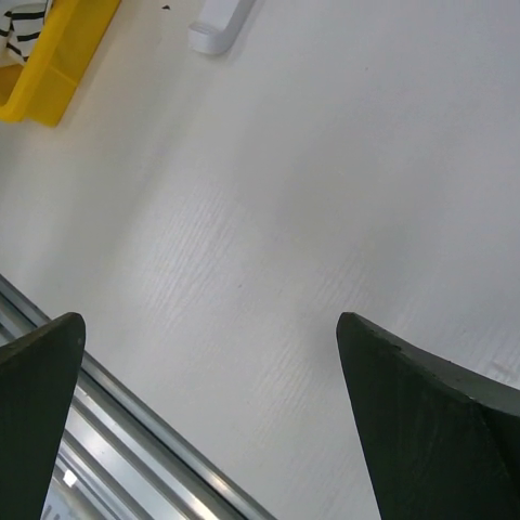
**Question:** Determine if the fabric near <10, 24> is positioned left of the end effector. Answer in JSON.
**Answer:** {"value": true}

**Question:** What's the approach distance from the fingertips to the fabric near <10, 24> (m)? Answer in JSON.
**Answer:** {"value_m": 0.347}

